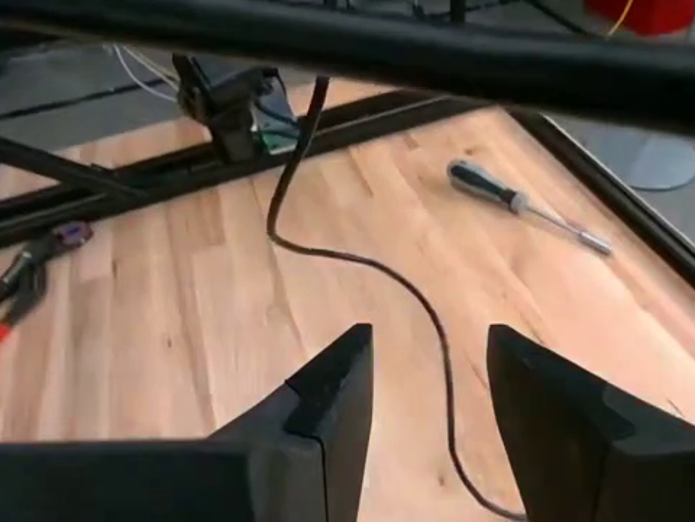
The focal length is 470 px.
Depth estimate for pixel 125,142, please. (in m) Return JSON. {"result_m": 0.703}
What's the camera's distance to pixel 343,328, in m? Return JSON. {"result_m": 0.440}
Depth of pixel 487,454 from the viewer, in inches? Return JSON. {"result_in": 13.6}
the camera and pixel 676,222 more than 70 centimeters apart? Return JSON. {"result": true}
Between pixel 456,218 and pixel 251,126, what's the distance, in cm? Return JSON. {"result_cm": 28.1}
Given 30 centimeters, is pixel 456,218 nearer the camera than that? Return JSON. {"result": false}
